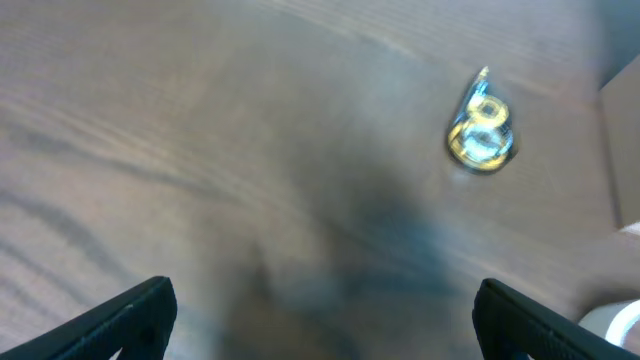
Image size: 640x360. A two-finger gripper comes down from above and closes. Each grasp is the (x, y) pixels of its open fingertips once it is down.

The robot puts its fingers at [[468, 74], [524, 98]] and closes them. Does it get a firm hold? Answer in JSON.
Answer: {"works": false, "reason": "misses"}

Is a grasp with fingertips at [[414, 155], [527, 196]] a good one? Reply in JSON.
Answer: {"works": false, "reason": "slips"}

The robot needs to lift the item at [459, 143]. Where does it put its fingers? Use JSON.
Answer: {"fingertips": [[441, 109], [531, 155]]}

